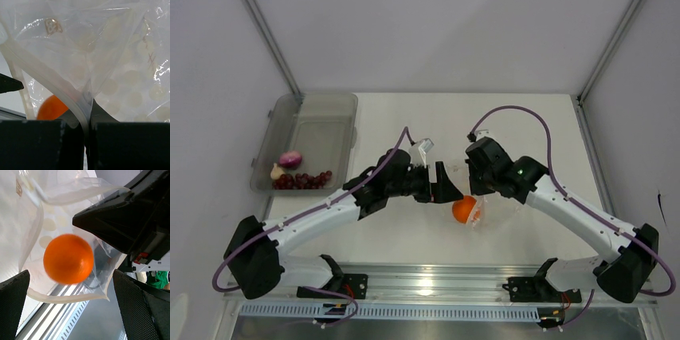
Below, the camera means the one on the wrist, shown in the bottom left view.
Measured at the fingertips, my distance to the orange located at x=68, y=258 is 1.9cm.
